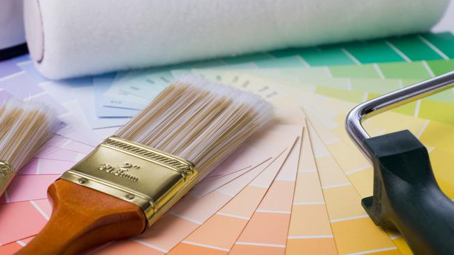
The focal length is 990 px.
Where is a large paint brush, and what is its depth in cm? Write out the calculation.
Location: (147, 165)
Endpoints: (21, 252), (247, 92)
Size in pixels = √((247 − 21)² + (252 − 92)²) = 277 px
Real size ≈ 11.9 cm
Depth = focal length × real size ÷ size in pixels = 990 × 11.9 ÷ 277 = 42.5 cm
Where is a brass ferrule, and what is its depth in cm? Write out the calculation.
Location: (135, 175)
Endpoints: (75, 165), (192, 186)
Size in pixels = √((192 − 75)² + (186 − 165)²) = 119 px
Real size ≈ 5.0 cm
Depth = focal length × real size ÷ size in pixels = 990 × 5.0 ÷ 119 = 41.6 cm
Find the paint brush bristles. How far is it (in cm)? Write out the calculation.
Location: (198, 121)
Endpoints: (115, 133), (272, 114)
Size in pixels = √((272 − 115)² + (133 − 114)²) = 158 px
Real size ≈ 7.2 cm
Depth = focal length × real size ÷ size in pixels = 990 × 7.2 ÷ 158 = 45.1 cm
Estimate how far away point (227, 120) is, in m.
0.452
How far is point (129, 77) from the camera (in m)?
0.532
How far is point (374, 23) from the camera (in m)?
0.561
